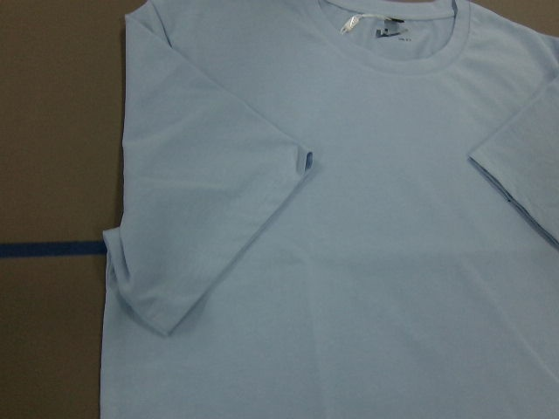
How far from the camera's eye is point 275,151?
0.329 metres

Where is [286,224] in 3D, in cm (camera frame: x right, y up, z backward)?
(0.5, -1.0, -30.9)

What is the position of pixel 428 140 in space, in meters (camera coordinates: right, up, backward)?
(0.135, 0.064, -0.369)

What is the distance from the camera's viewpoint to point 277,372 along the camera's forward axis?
0.888 feet

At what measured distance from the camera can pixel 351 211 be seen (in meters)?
0.326

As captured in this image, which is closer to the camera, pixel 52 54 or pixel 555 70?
pixel 52 54

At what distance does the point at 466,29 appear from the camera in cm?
43.4

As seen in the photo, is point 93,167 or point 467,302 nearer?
point 93,167

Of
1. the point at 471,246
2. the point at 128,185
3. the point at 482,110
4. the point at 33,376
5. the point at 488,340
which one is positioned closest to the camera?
the point at 33,376

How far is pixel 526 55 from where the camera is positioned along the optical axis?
0.440 metres

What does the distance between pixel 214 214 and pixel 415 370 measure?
0.184 m

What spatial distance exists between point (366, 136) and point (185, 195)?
0.165 metres

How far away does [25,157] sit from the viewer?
0.288m

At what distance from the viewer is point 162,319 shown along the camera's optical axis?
10.49 inches

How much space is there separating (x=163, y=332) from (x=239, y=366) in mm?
54

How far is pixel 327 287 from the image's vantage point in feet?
0.981

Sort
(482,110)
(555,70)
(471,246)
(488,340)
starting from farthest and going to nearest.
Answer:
(555,70) → (482,110) → (471,246) → (488,340)

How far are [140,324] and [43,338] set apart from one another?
0.190ft

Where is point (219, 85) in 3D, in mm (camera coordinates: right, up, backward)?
(-51, 106, -342)

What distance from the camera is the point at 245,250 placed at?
0.295m

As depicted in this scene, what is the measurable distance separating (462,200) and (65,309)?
0.319 meters

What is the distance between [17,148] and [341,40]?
0.953 ft
